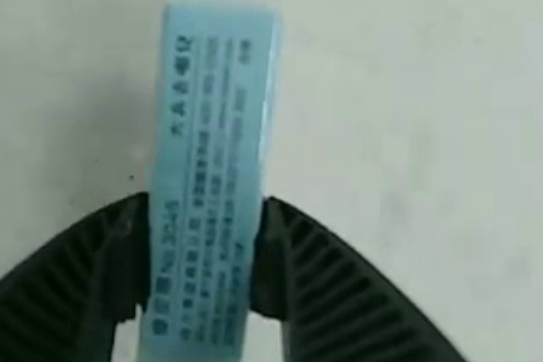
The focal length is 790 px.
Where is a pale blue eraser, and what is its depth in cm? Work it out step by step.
Location: (213, 97)
Endpoints: (152, 198), (260, 209)
Size in the image = sqrt((260 - 152)**2 + (209 - 198)**2) = 109 px
Physical size ~ 1.7 cm
Depth = focal length * physical size / size in the image = 790 * 1.7 / 109 = 12.3 cm
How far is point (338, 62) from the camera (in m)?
0.141
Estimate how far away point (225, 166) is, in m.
0.121
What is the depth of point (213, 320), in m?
0.125
